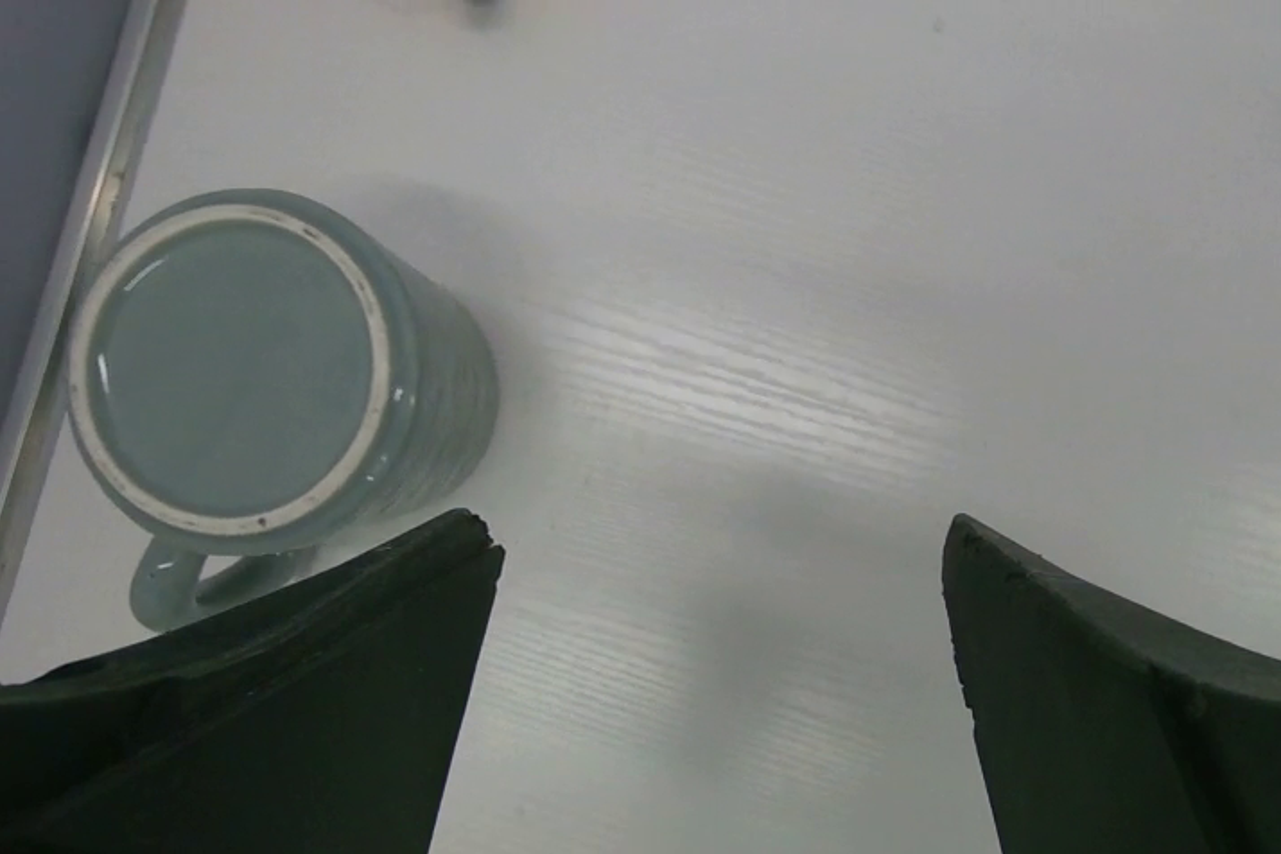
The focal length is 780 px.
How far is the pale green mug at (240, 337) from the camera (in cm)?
21.5
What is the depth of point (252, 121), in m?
0.298
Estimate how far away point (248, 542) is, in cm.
20.8
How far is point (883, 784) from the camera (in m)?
0.279
